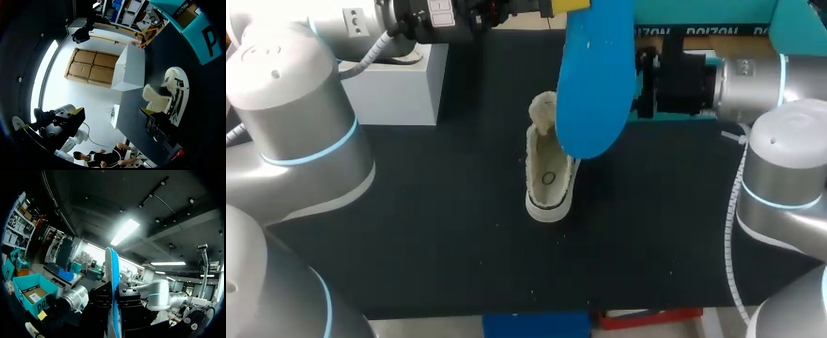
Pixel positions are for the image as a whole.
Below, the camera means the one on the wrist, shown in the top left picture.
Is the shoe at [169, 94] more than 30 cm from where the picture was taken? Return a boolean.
False
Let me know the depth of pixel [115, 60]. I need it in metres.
1.675
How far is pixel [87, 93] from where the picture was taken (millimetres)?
1542
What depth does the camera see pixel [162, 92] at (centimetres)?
14.3
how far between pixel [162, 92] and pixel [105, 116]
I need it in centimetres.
156.6
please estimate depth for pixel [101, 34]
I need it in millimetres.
1847
